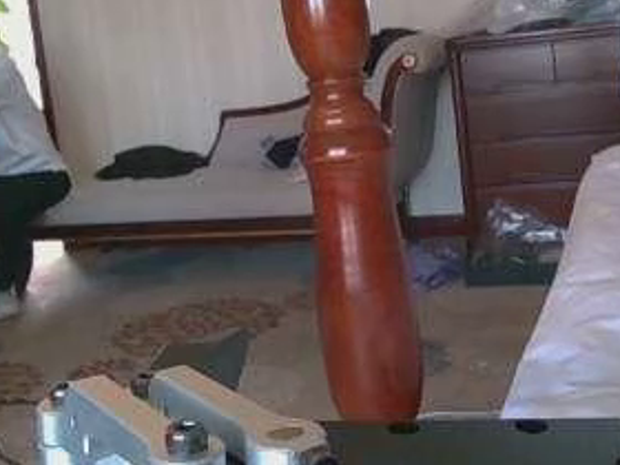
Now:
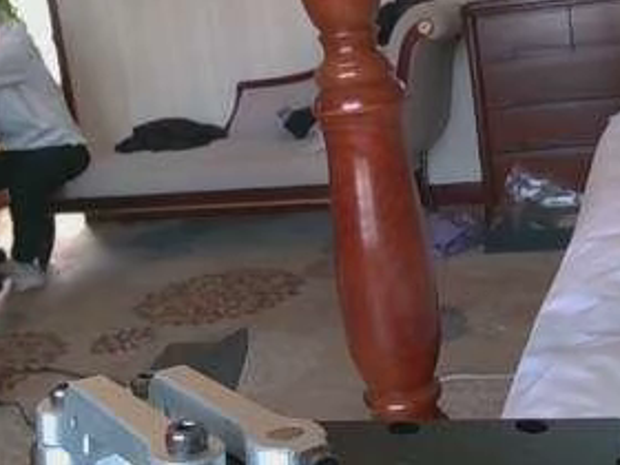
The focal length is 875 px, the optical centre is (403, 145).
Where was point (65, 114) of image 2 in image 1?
[46, 140]
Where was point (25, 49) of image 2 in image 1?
[7, 74]
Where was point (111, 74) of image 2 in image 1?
[94, 100]
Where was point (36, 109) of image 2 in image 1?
[17, 135]
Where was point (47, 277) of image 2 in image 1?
[24, 306]
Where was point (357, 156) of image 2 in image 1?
[343, 203]
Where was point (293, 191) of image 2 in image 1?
[275, 222]
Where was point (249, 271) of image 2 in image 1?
[228, 302]
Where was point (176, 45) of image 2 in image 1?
[160, 73]
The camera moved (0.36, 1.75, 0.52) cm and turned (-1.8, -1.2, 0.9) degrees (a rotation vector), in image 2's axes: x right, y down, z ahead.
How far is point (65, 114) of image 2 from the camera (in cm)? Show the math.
Match in image 1: (46, 140)
Lens distortion: small
Without the rotation = (46, 140) rotated by (1.8, 1.2, -0.9) degrees = (67, 118)
Parallax in y = 118 - 114 = 4 px, too small to triangulate
Depth ~ 364.5 cm
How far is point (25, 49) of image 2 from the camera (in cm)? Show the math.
Match in image 1: (7, 74)
Lens distortion: small
Without the rotation = (7, 74) rotated by (1.8, 1.2, -0.9) degrees = (26, 53)
Parallax in y = 53 - 49 = 4 px, too small to triangulate
Depth ~ 345.8 cm
